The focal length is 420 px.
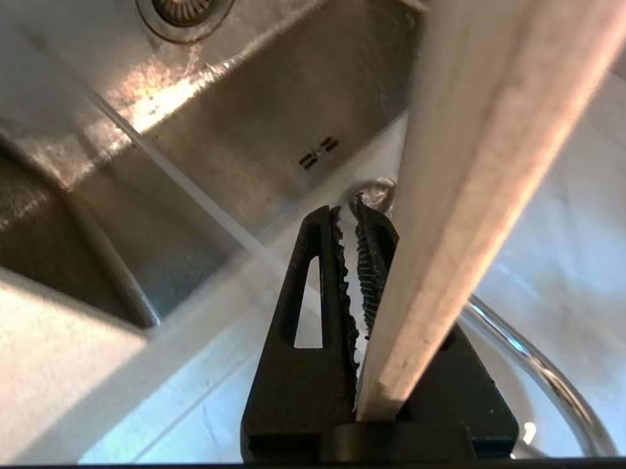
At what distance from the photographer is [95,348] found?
0.33m

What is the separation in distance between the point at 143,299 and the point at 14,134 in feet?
0.66

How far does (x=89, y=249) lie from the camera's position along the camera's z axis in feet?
1.39

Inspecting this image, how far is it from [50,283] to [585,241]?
55.7 cm

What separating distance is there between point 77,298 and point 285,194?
0.744 feet

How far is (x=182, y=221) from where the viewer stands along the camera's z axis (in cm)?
45.1

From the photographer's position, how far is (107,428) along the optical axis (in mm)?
447

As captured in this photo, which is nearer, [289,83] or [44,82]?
[44,82]

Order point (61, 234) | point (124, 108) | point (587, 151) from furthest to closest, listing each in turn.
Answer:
point (587, 151), point (124, 108), point (61, 234)

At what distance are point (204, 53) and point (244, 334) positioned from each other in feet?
1.09

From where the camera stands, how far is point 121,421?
0.46m

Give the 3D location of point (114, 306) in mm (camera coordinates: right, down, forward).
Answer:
(-176, 64, 365)

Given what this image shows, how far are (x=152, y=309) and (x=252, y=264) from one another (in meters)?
0.11

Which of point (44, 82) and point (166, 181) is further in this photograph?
point (166, 181)

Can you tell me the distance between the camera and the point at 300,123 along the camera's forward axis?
48.6 cm

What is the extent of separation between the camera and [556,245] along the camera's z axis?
507 millimetres

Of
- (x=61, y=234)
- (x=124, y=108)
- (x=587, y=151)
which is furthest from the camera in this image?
(x=587, y=151)

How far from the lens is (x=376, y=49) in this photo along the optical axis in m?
0.52

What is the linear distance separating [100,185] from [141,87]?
12.0 centimetres

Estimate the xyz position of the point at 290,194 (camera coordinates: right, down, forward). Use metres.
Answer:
(-0.026, -0.043, 0.455)

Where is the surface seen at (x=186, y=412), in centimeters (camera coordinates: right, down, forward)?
(-14.3, 20.0, 46.4)

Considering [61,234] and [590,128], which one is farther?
[590,128]

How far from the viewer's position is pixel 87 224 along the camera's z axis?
0.45 meters
